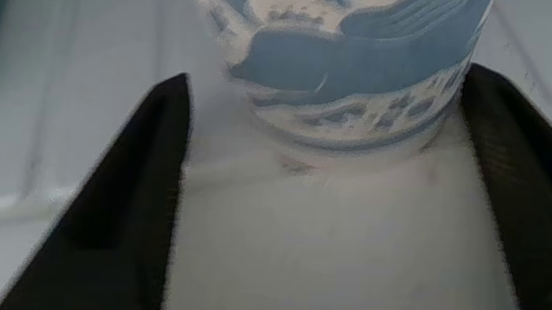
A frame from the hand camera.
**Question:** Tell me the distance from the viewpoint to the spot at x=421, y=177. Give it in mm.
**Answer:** 118 millimetres.

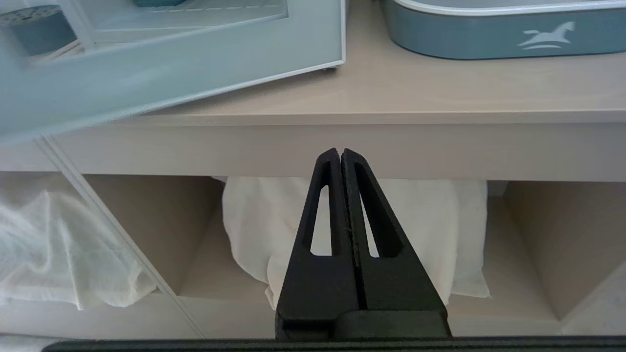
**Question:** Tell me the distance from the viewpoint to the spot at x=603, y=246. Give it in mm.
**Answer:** 526 millimetres.

